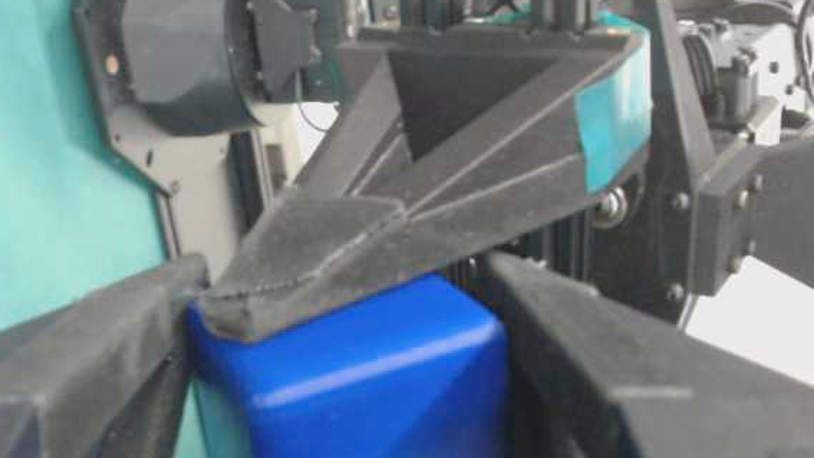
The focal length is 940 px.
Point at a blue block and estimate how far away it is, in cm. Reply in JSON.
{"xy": [356, 427], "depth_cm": 12.3}
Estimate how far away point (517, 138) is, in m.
0.148
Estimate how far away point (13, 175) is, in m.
0.473
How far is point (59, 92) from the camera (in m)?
0.501
